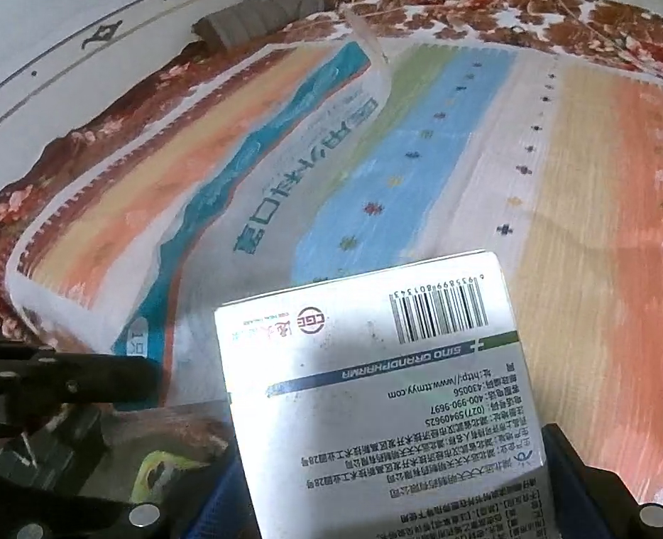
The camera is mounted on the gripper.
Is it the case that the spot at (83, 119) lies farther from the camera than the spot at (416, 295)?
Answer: Yes.
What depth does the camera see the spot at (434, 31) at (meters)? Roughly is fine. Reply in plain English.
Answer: The depth is 0.92 m.
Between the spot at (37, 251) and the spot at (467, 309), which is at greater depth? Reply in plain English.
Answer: The spot at (37, 251) is deeper.
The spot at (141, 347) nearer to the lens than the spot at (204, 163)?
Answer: Yes.
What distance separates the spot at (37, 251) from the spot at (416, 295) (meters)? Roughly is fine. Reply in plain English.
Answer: Approximately 0.70 m.
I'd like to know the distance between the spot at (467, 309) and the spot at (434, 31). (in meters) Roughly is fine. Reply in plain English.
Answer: I'd say 1.03 m.
